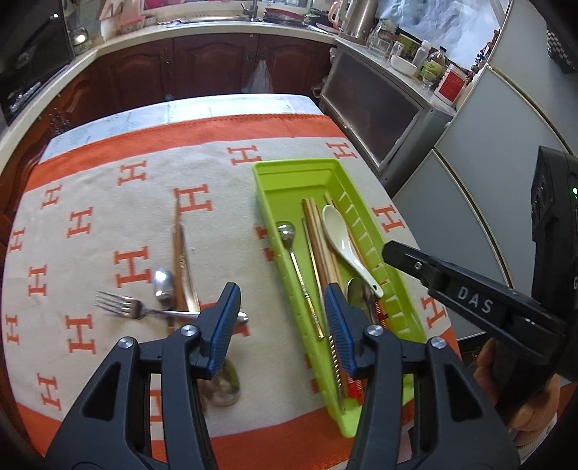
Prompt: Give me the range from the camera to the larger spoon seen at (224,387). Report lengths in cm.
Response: Roughly 16 cm from the viewpoint.

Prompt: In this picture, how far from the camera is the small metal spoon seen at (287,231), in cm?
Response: Somewhere near 25 cm.

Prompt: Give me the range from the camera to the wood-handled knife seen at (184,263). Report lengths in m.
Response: 0.21 m from the camera.

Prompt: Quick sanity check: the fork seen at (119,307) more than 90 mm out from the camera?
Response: yep

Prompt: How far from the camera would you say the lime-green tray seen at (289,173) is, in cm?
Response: It's about 28 cm away.

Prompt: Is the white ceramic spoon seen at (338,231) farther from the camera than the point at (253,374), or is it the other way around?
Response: The white ceramic spoon seen at (338,231), I'd say.

